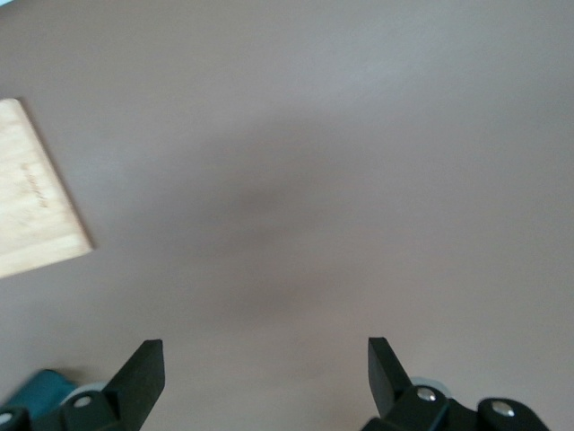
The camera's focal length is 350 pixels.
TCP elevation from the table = 13.6 inches
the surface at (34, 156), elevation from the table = 0.6 inches
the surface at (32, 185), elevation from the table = 0.7 inches
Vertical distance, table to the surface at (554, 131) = 0.0 inches
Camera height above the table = 19.0 inches
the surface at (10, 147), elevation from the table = 0.7 inches
